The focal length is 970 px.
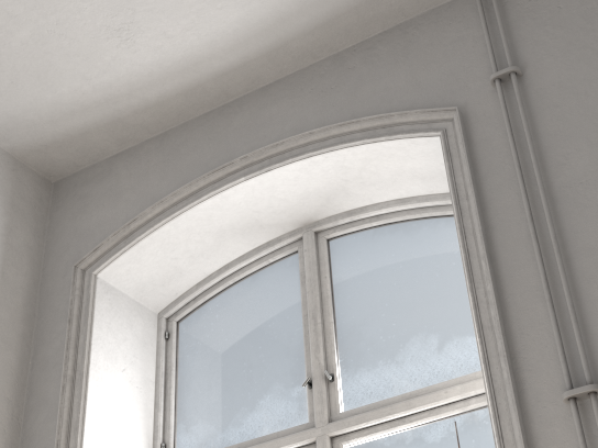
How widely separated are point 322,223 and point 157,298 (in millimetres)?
922

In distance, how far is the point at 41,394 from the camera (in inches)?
175

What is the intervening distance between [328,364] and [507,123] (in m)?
1.34

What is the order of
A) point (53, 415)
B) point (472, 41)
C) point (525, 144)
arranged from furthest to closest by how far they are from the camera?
1. point (53, 415)
2. point (472, 41)
3. point (525, 144)

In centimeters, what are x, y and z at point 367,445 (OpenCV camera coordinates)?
(28, 90, 401)

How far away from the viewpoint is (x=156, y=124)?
483cm

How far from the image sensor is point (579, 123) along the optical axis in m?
3.57

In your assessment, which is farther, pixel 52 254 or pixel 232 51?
pixel 52 254

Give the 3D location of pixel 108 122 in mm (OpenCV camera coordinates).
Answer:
(-935, -500, 4798)

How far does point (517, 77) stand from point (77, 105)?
2.11 meters

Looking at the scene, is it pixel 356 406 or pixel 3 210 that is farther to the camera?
pixel 3 210

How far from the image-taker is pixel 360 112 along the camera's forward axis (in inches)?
166

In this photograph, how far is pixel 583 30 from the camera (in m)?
3.77

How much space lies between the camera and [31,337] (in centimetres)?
464

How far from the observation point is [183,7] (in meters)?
4.20

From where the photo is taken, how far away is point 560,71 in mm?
3732

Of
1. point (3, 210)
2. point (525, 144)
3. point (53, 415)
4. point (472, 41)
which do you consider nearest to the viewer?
point (525, 144)

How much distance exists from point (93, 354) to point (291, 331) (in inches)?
35.2

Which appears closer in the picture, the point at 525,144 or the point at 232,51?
the point at 525,144

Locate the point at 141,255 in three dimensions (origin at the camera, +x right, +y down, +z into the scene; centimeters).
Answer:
(-74, 15, 464)

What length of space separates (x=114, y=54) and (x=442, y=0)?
1.49 metres

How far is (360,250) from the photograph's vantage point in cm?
451

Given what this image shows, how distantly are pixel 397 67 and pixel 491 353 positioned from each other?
4.77 feet
